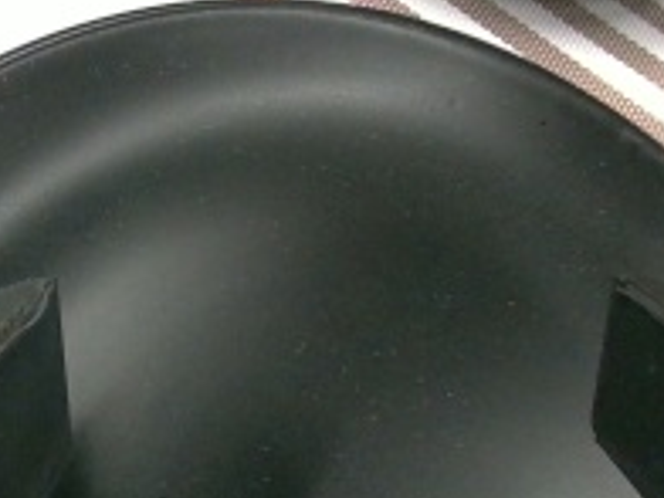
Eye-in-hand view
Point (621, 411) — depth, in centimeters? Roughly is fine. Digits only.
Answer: 10
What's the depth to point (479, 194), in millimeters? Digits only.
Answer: 164
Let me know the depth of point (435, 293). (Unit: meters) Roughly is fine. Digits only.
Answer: 0.16
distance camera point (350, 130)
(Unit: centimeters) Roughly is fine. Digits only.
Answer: 16
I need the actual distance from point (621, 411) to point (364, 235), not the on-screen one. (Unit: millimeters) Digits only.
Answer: 69
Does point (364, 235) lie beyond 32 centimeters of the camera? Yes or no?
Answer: no
